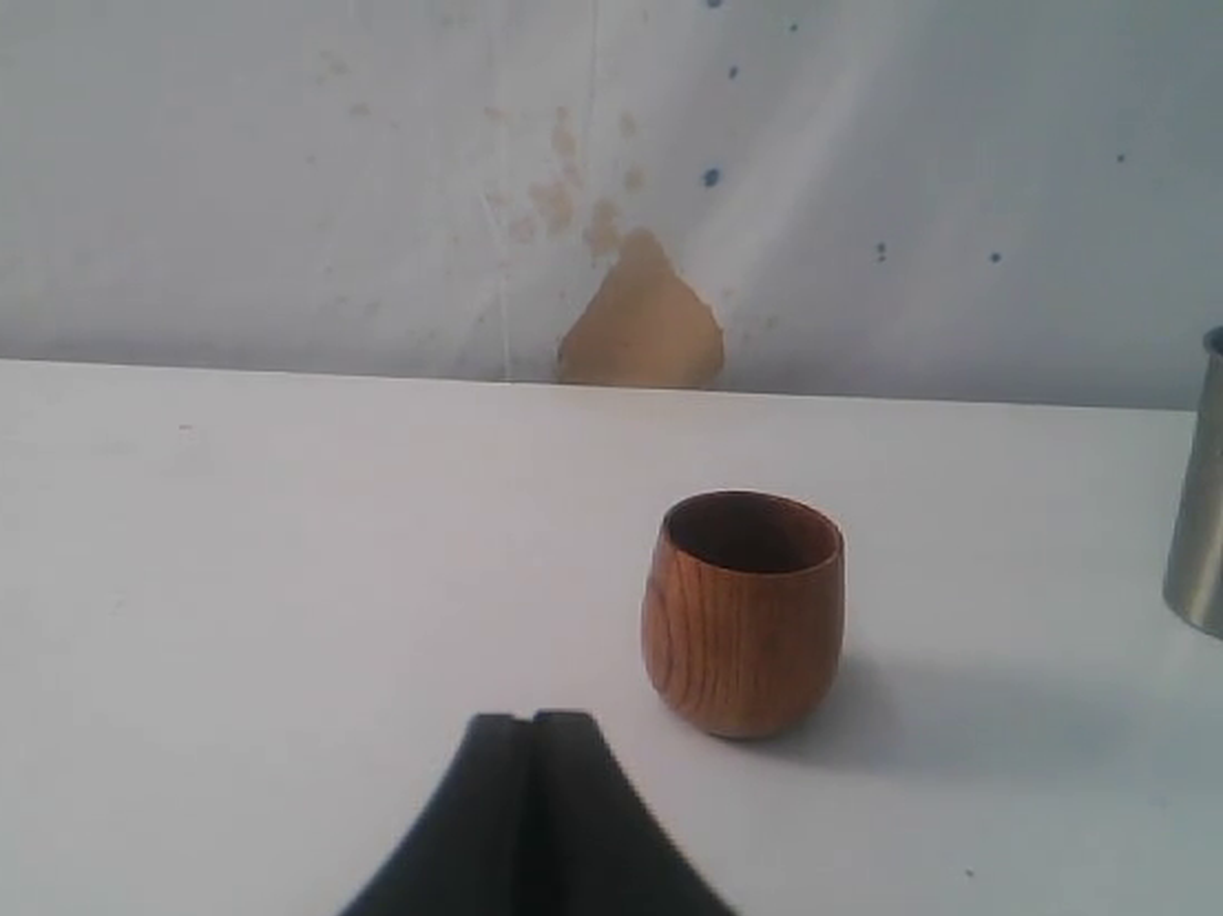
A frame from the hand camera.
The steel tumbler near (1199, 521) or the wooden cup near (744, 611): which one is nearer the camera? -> wooden cup
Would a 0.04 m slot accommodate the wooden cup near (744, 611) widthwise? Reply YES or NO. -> NO.
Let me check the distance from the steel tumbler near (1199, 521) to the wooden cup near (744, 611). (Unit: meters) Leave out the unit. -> 0.240
